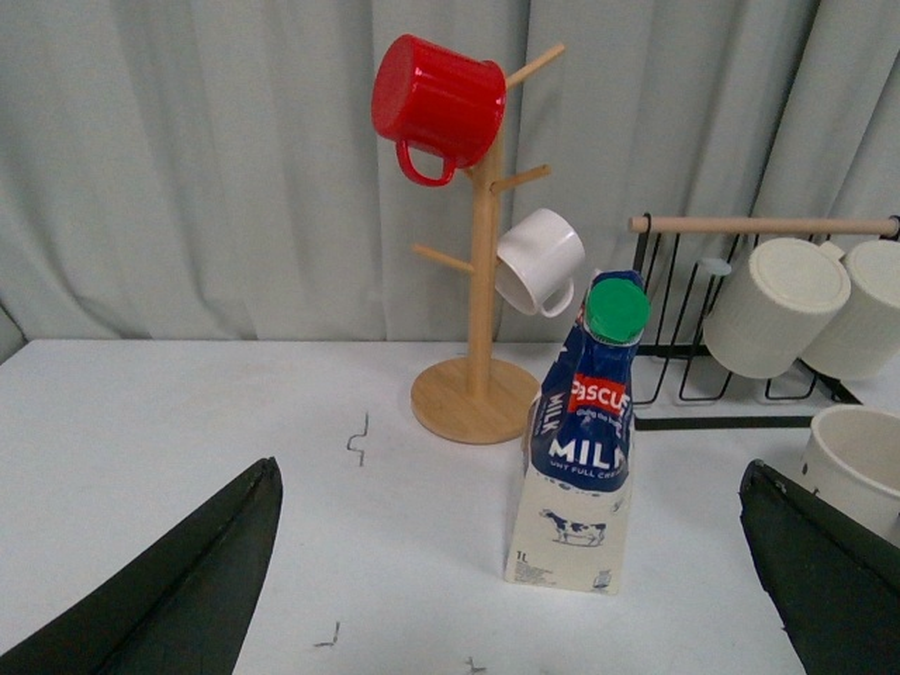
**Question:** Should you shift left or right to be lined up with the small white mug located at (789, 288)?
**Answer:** Should be right.

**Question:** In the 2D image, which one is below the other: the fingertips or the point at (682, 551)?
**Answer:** The point at (682, 551) appears below the fingertips in the 2D image.

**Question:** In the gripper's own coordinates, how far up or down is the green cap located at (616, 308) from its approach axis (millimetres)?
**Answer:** It's 49 mm down.

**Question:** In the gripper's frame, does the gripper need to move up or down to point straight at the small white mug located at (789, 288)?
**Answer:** The gripper should go down.

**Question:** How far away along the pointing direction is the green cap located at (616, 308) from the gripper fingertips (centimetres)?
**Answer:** 16.4 cm more.

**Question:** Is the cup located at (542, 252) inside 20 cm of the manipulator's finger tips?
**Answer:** No.

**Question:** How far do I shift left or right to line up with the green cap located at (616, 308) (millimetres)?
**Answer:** Best guess: 71 mm to the right.

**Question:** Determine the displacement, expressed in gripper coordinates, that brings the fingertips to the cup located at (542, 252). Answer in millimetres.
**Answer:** Shift 68 mm to the right, 96 mm down and 364 mm forward.

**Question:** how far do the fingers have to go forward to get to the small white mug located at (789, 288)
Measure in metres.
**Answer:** Looks like 0.306 m.

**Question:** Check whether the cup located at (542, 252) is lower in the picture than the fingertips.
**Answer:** No.

